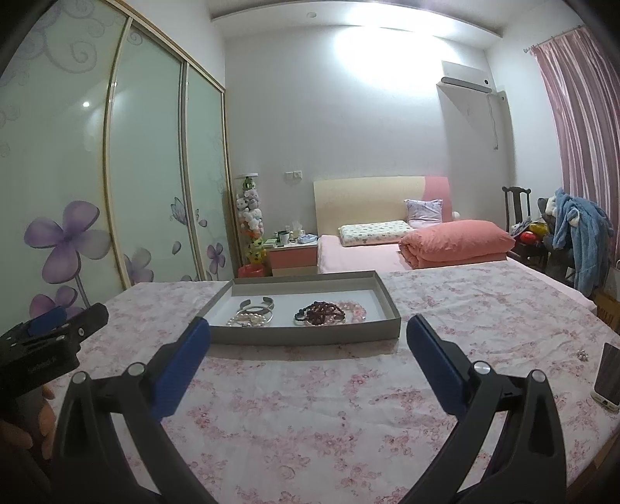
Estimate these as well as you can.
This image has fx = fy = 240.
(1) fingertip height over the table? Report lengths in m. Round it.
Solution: 0.14 meters.
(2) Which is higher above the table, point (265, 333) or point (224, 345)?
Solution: Point (265, 333).
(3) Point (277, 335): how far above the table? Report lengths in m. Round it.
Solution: 0.02 meters.
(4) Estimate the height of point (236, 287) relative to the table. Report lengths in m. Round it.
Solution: 0.02 meters.
